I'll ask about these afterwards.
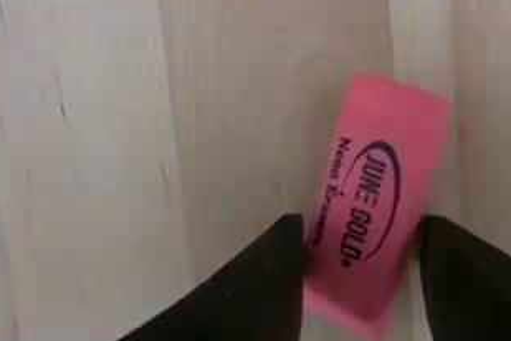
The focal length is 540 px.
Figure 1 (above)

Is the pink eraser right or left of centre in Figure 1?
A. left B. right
B
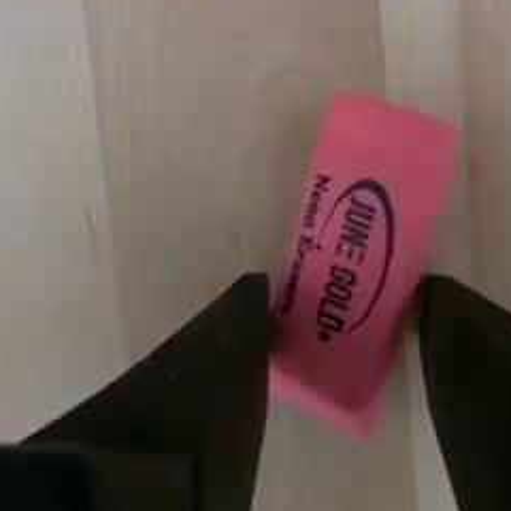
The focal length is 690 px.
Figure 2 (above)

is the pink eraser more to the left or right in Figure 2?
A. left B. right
B
